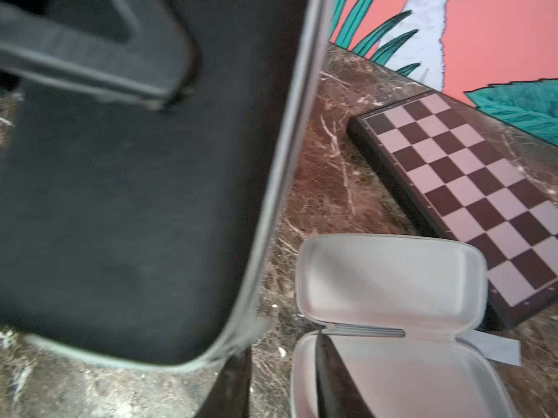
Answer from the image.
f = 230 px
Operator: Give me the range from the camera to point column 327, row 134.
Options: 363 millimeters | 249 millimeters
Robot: 363 millimeters
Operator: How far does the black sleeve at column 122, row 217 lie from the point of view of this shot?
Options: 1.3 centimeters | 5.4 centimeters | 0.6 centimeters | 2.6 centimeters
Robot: 5.4 centimeters
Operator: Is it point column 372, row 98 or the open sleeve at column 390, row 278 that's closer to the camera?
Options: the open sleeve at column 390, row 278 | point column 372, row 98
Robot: the open sleeve at column 390, row 278
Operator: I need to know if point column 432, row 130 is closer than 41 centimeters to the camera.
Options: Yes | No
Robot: Yes
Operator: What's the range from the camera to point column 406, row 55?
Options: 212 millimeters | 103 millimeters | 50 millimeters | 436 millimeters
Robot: 436 millimeters
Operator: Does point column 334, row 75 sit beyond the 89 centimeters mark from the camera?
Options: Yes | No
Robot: No
